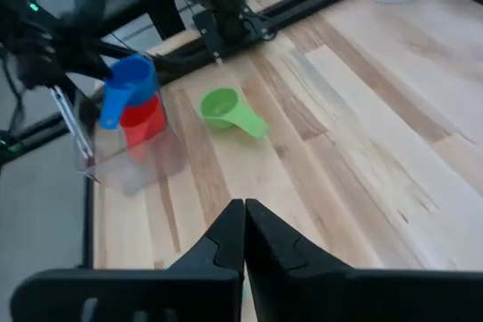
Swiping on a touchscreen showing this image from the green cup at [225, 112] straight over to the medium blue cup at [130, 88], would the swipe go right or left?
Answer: Left.
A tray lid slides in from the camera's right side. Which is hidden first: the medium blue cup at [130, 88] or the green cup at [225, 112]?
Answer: The green cup.
